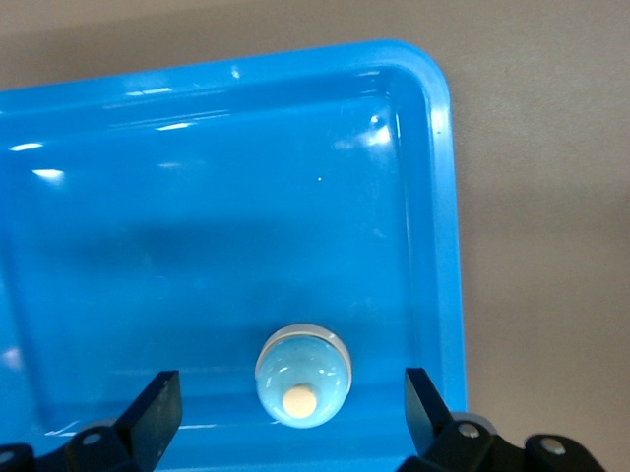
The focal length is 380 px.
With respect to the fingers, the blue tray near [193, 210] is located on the left.
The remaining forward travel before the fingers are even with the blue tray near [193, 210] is 10 cm.
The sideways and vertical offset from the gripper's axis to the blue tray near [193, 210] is 7 cm left and 7 cm up.
